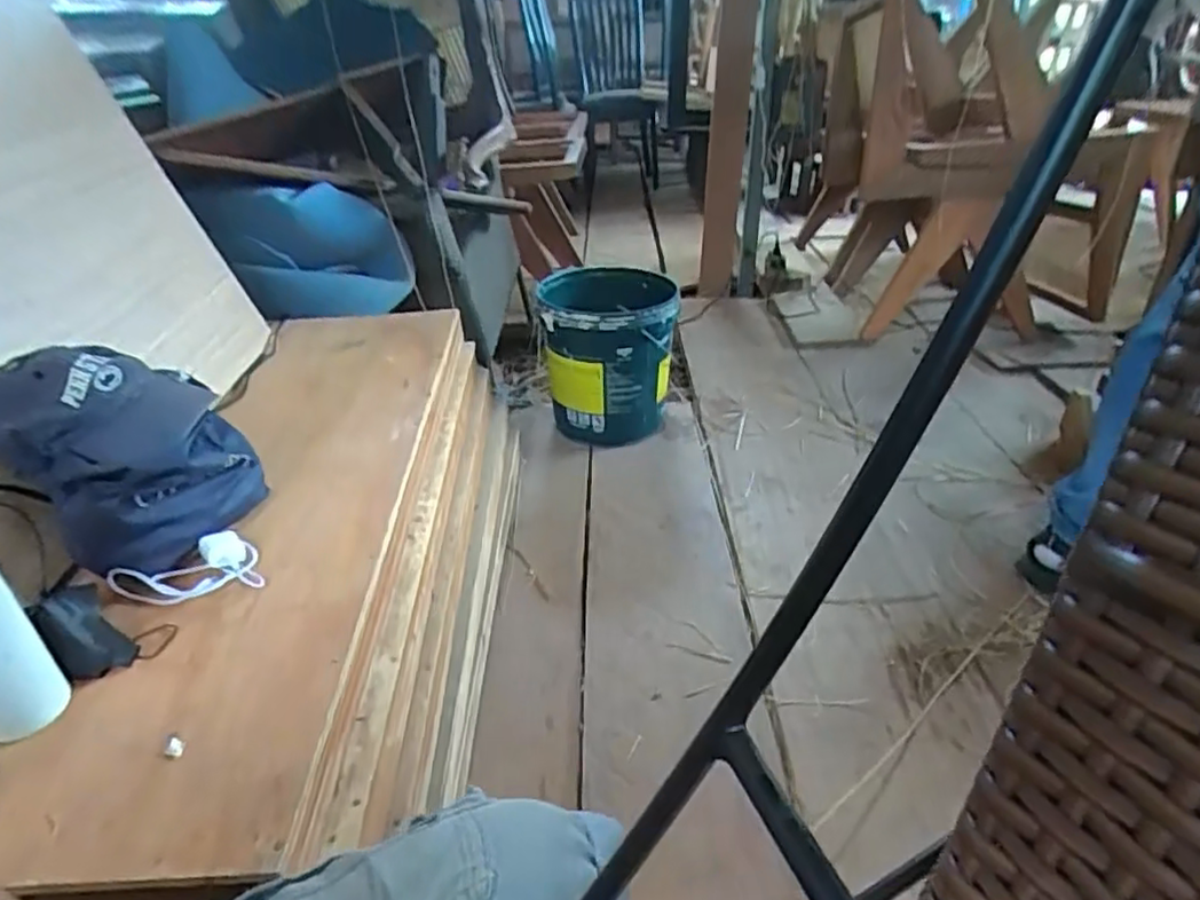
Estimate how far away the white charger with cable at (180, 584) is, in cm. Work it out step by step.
Opposite edges: (105, 583), (258, 554)
Actual span ~ 16.9 cm
Span in pixels = sqrt((258 - 105)**2 + (583 - 554)**2) = 156 px
Focal length ~ 730 px
Distance = focal length * actual span / span in pixels = 730 * 16.9 / 156 = 79.1 cm
